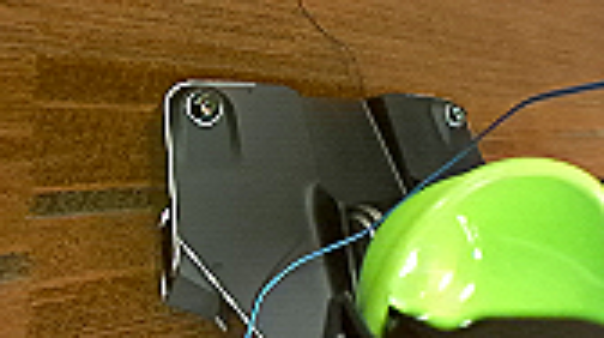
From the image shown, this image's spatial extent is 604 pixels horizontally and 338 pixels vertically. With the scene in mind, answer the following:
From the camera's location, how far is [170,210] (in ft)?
1.43

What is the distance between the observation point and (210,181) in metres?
0.47

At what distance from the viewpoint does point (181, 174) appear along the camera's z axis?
18.09 inches

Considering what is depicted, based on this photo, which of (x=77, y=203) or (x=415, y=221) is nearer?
(x=415, y=221)

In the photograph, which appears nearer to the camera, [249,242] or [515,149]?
[249,242]

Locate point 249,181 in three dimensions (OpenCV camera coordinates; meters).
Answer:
(-0.078, 0.019, 0.491)

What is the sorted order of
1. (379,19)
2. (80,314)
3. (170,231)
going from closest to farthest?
(170,231), (80,314), (379,19)

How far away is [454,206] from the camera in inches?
5.77

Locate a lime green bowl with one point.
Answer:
[483,239]

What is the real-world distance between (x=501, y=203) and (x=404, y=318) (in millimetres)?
68

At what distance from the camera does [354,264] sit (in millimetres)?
454

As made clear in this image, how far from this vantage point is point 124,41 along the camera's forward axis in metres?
0.77

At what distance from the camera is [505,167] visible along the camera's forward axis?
127 mm

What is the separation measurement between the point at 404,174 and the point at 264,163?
28.8 cm

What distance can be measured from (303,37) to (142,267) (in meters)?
0.77

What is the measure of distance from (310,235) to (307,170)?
10.7 centimetres

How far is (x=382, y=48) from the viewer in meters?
1.13

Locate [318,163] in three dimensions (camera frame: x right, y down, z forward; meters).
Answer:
(0.030, -0.010, 0.596)
